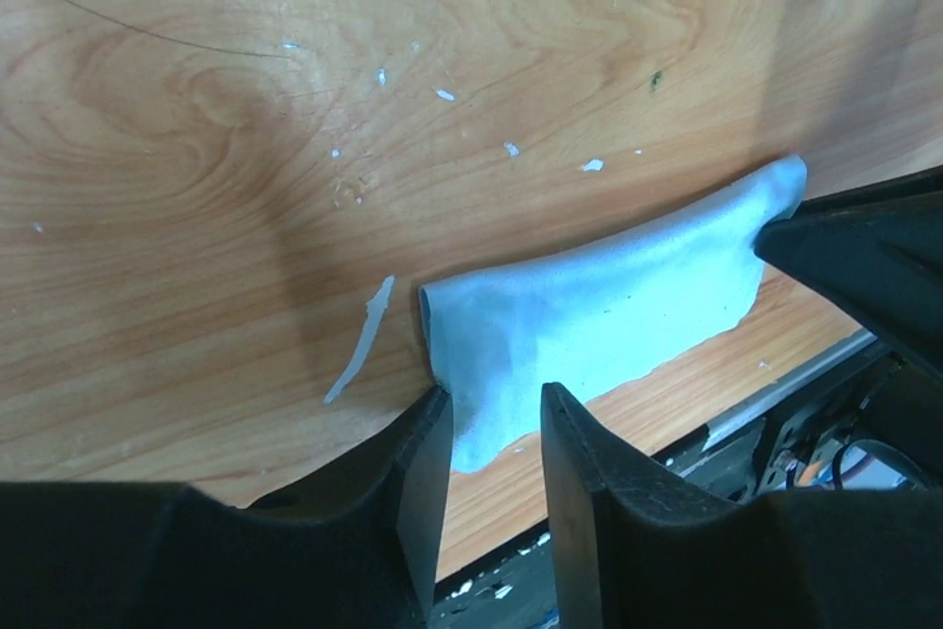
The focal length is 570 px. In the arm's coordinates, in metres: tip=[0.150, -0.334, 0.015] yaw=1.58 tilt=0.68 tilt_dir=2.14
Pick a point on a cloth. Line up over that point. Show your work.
Cloth: pixel (576, 317)
Spot straight below the gripper: (479, 381)
Error right in the picture ≈ 0.033 m
Error up in the picture ≈ 0.010 m
Picture right, in the arm's axes = (cos(yaw), sin(yaw)) = (cos(1.58), sin(1.58)) = (-0.009, 1.000)
Picture up, in the arm's axes = (-sin(yaw), cos(yaw)) = (-1.000, -0.009)
Move = error right · picture right + error up · picture up = 0.033 · (-0.009, 1.000) + 0.010 · (-1.000, -0.009) = (-0.010, 0.033) m
New position = tip + move = (0.150, -0.334) + (-0.010, 0.033) = (0.140, -0.301) m
Distance to move = √((-0.010)² + 0.033²) = 0.034 m
Lined up to begin with (within 0.02 m)? 0.034 ≥ 0.02, so no
